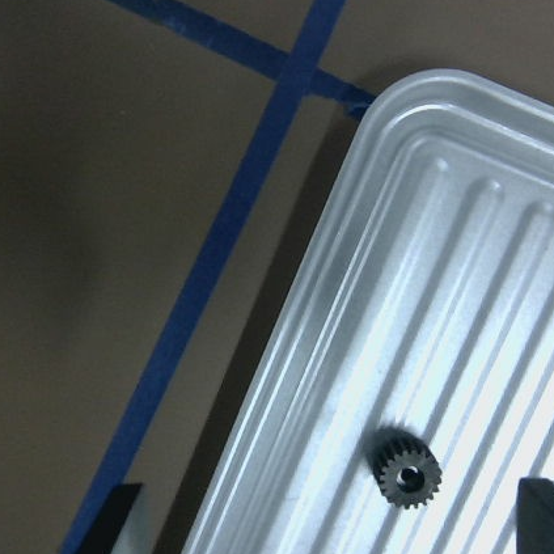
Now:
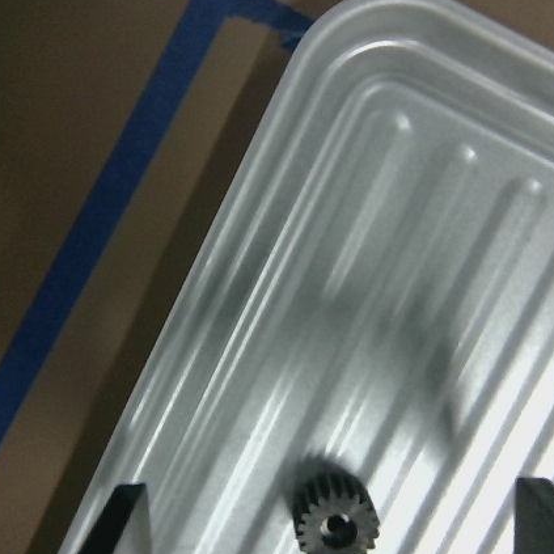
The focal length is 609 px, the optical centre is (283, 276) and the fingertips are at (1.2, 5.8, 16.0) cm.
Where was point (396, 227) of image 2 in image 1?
[442, 246]
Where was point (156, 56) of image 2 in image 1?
[253, 129]
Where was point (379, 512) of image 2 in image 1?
[440, 464]
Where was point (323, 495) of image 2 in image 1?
[397, 453]
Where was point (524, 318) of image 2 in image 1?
[546, 310]
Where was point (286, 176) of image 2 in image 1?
[355, 212]
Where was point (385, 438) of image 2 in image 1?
[442, 408]
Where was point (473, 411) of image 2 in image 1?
[510, 384]
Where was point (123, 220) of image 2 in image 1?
[234, 253]
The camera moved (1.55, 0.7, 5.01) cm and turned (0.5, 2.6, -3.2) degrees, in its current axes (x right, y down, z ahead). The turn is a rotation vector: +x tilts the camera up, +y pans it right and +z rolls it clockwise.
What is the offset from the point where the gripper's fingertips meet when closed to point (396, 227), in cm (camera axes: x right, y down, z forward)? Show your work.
In image 1: (442, 246)
Lens distortion: small
With the camera's turn undone = (442, 246) rotated by (-0.5, -2.6, 3.2) degrees = (414, 260)
Disparity in y = 260 - 227 = 33 px
Pixels from centre = 260 - 276 = -16 px
Depth = (focal length · move down - pixels from centre · move ahead) / disparity = (609 · 0.7 - (-16) · 5.01) / 33 = (426.3 - (-80.16)) / 33 = 506.46 / 33 = 15.3 cm
Right of the camera = (x - centre x) · depth / focal length = (396 - 283) · 15.3 / 609 = 2.8 cm
Down from the camera = (y - centre y) · depth / focal length = (227 - 276) · 15.3 / 609 = -1.2 cm
From the fingertips = (right, down, depth) - fingertips = (2.8, -1.2, 15.3) - (1.2, 5.8, 16.0) = (1.6, -7.0, -0.7) cm
Between the fingers? no
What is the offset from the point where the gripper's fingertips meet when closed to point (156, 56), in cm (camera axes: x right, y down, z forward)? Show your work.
In image 1: (253, 129)
Lens distortion: small
With the camera's turn undone = (253, 129) rotated by (-0.5, -2.6, 3.2) degrees = (233, 132)
Disparity in x = 233 - 156 = 77 px
Pixels from centre = 233 - 283 = -50 px
Depth = (focal length · move right - pixels from centre · move ahead) / disparity = (609 · 1.55 - (-50) · 5.01) / 77 = (943.95 - (-250.5)) / 77 = 1194.45 / 77 = 15.5 cm
Right of the camera = (x - centre x) · depth / focal length = (156 - 283) · 15.5 / 609 = -3.2 cm
Down from the camera = (y - centre y) · depth / focal length = (56 - 276) · 15.5 / 609 = -5.6 cm
From the fingertips = (right, down, depth) - fingertips = (-3.2, -5.6, 15.5) - (1.2, 5.8, 16.0) = (-4.4, -11.4, -0.5) cm
Between the fingers? no
